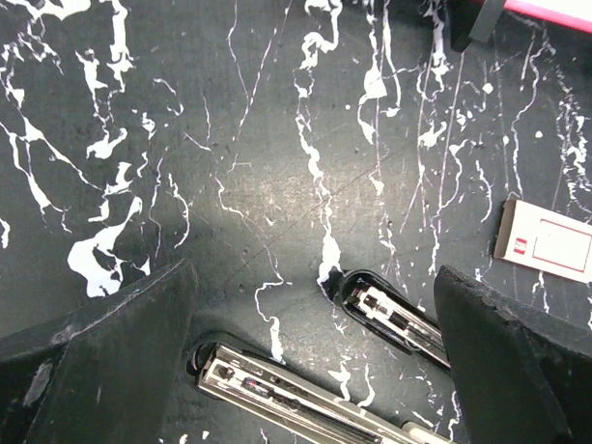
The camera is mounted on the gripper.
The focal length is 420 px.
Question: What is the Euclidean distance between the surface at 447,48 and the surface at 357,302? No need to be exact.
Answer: 17 centimeters

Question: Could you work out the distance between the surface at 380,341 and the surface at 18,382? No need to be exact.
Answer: 21 centimeters

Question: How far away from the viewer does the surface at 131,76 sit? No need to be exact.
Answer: 23 centimeters

